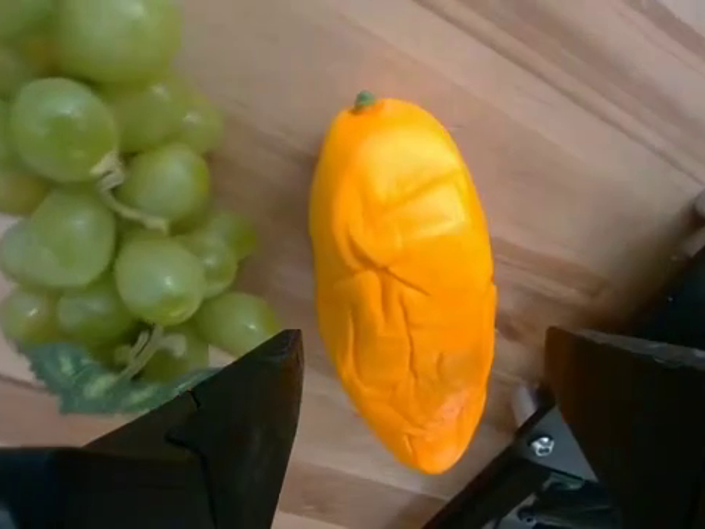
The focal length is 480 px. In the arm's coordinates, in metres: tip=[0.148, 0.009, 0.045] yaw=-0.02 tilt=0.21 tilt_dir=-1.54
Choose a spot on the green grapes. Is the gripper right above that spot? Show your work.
Green grapes: pixel (110, 193)
Going straight down, the gripper lands at: (424, 326)
Error right in the picture ≈ -0.069 m
Error up in the picture ≈ 0.033 m
Picture right, in the arm's axes = (cos(yaw), sin(yaw)) = (cos(-0.02), sin(-0.02)) = (1.000, -0.020)
Picture up, in the arm's axes = (-sin(yaw), cos(yaw)) = (0.020, 1.000)
Move = error right * picture right + error up * picture up = -0.069 * (1.000, -0.020) + 0.033 * (0.020, 1.000) = (-0.068, 0.034) m
New position = tip + move = (0.148, 0.009) + (-0.068, 0.034) = (0.080, 0.043) m
Length of the move = sqrt((-0.068)^2 + 0.034^2) = 0.076 m
Lined up (within 0.02 m)? 0.076 >= 0.02, so no
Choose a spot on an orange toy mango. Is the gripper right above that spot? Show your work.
Orange toy mango: pixel (403, 279)
Going straight down, the gripper lands at: (424, 326)
Error right in the picture ≈ -0.005 m
Error up in the picture ≈ 0.012 m
Picture right, in the arm's axes = (cos(yaw), sin(yaw)) = (cos(-0.02), sin(-0.02)) = (1.000, -0.020)
Picture up, in the arm's axes = (-sin(yaw), cos(yaw)) = (0.020, 1.000)
Move = error right * picture right + error up * picture up = -0.005 * (1.000, -0.020) + 0.012 * (0.020, 1.000) = (-0.005, 0.012) m
New position = tip + move = (0.148, 0.009) + (-0.005, 0.012) = (0.143, 0.021) m
Length of the move = sqrt((-0.005)^2 + 0.012^2) = 0.013 m
Lined up (within 0.02 m)? 0.013 < 0.02, so yes
